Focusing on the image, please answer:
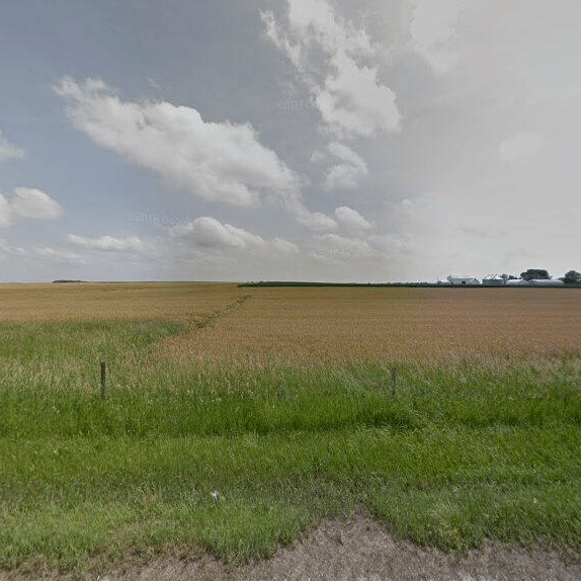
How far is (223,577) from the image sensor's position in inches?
120

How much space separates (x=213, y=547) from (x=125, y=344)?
48.8ft

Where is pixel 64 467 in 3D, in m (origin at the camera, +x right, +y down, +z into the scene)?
(-3.38, 2.65, 4.90)

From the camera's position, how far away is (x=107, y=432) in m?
6.60

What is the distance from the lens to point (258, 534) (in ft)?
11.3

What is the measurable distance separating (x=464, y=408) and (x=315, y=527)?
4934mm

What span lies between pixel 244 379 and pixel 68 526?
6.04m

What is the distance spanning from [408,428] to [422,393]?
1998 millimetres

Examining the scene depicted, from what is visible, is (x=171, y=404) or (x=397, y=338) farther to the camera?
(x=397, y=338)

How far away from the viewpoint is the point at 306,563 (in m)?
3.23

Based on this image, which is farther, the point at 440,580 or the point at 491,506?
the point at 491,506

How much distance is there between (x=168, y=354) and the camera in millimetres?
13436

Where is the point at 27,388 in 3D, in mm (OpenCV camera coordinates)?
(-7006, 2627, 8698)

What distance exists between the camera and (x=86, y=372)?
33.7 feet

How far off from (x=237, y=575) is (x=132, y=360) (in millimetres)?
10751

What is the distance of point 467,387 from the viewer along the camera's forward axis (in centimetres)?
886

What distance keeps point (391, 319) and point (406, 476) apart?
1072 inches

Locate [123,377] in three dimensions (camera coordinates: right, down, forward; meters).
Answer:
(-4.94, 2.59, 9.71)

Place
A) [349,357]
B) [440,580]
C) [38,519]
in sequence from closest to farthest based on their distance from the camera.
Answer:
[440,580] < [38,519] < [349,357]

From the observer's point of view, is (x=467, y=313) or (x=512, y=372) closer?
(x=512, y=372)

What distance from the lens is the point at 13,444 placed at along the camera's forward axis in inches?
226

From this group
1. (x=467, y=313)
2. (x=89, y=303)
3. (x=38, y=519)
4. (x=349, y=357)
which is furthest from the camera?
(x=89, y=303)

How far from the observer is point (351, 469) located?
4867 mm
